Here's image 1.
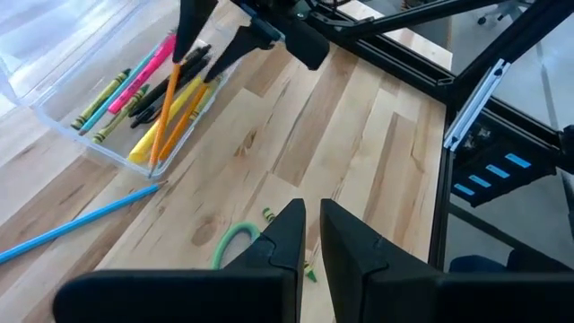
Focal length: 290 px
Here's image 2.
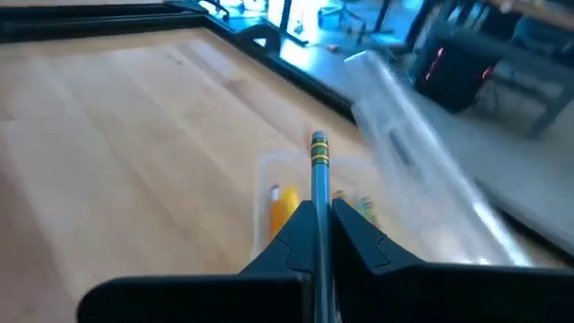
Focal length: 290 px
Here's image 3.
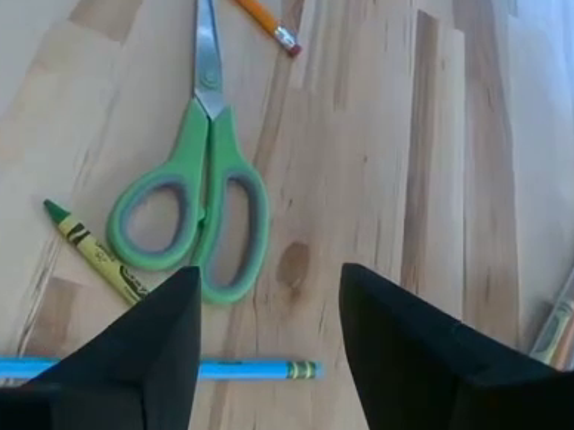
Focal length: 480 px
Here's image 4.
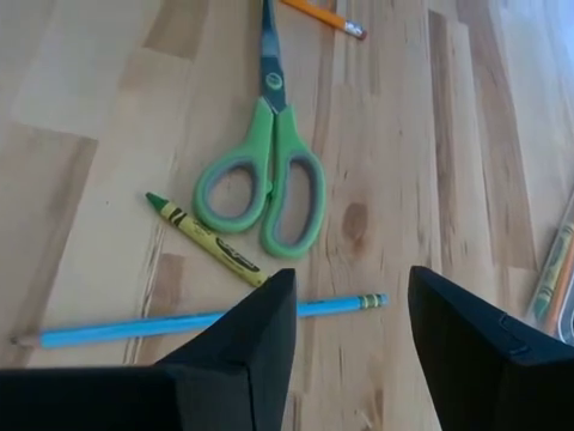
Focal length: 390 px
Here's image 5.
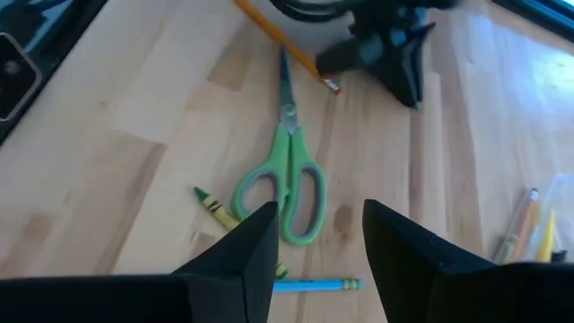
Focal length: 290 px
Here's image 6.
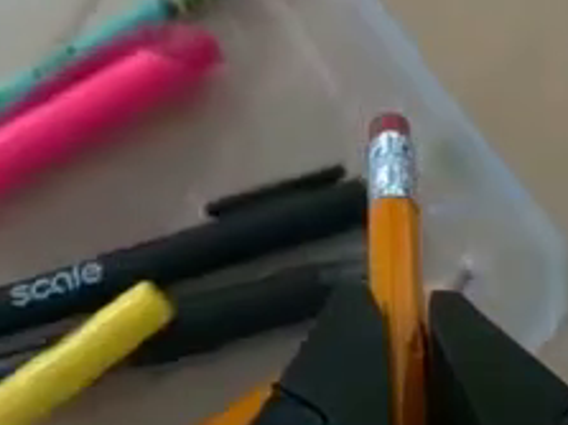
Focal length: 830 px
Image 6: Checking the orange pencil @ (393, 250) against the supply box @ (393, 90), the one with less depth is the orange pencil.
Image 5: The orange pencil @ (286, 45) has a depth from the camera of 0.298 meters.
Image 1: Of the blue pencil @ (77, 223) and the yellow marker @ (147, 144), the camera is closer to the blue pencil.
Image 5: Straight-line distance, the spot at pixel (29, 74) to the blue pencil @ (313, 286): 0.243 meters.
